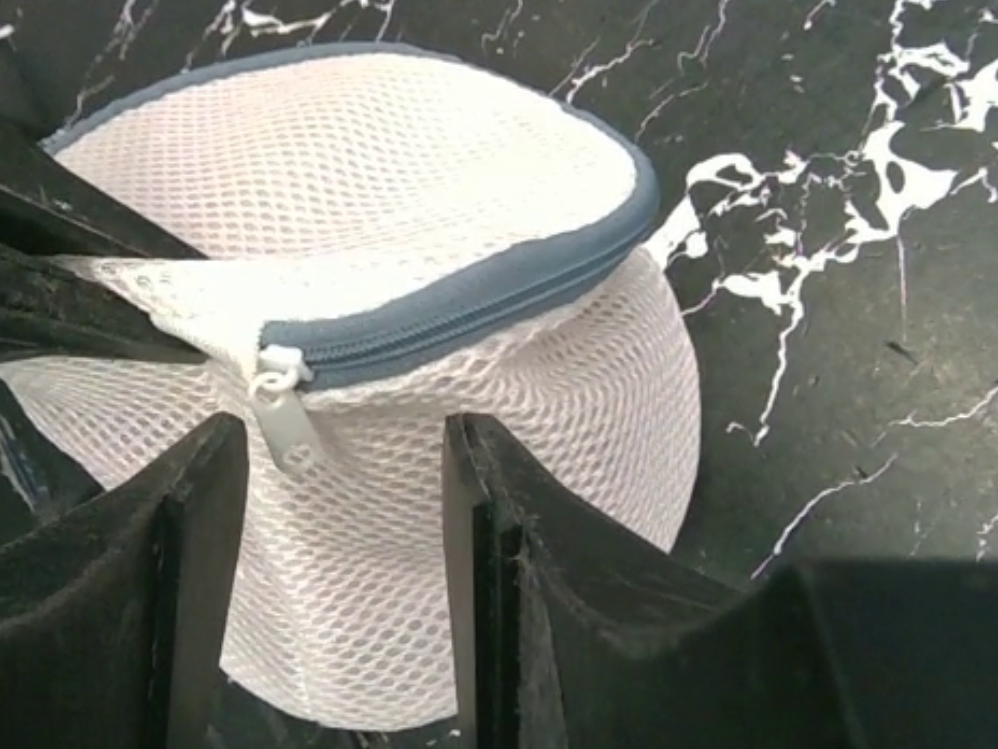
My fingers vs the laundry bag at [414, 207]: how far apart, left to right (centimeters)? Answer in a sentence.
Taken left-right from the claw, the laundry bag at [414, 207] is located 1.4 cm right.
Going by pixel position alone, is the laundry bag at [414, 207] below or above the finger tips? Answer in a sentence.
In the camera image, the laundry bag at [414, 207] is above the finger tips.
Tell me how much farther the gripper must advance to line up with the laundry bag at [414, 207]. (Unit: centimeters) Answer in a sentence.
Moving straight along its axis, the tool tip reaches the level of the laundry bag at [414, 207] after 6.1 cm.
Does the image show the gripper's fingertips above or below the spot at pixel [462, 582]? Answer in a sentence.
The gripper's fingertips appear above the spot at pixel [462, 582] in the image.
